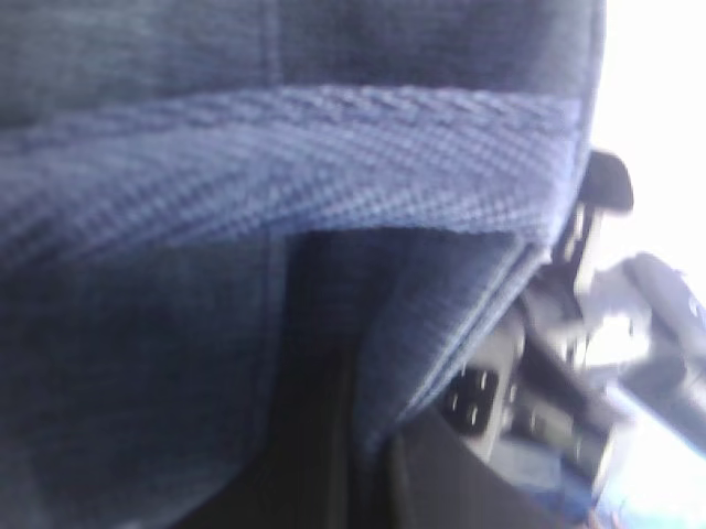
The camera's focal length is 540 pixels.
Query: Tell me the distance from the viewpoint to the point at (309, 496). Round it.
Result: 7 cm
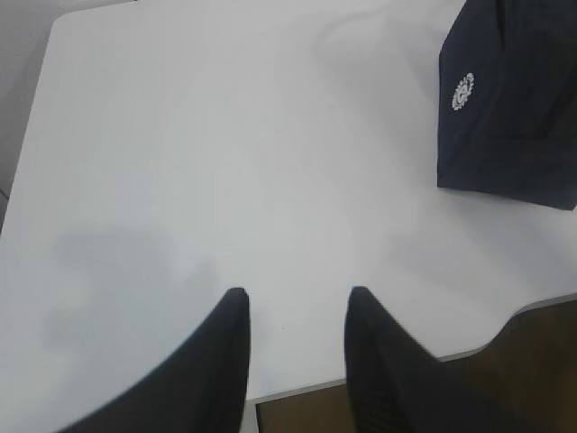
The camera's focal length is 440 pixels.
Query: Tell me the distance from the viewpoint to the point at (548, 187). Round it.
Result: 38 cm
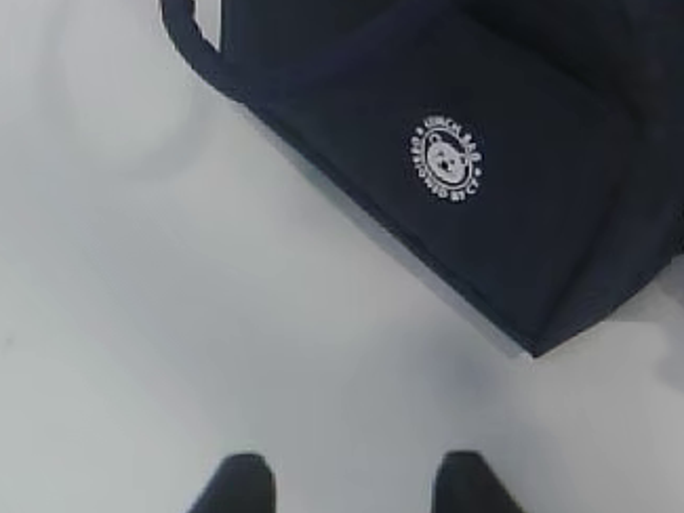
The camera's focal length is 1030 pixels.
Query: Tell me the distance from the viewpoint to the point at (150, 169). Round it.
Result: 48 cm
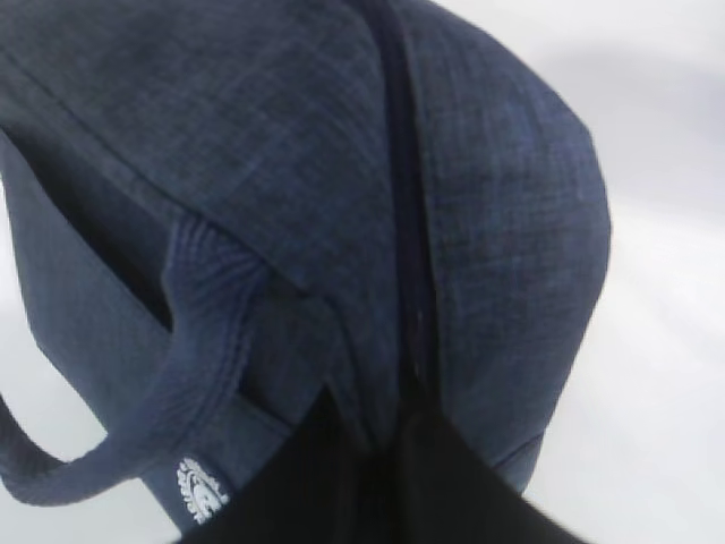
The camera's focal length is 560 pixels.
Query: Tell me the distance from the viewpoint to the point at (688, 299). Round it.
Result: 29 cm
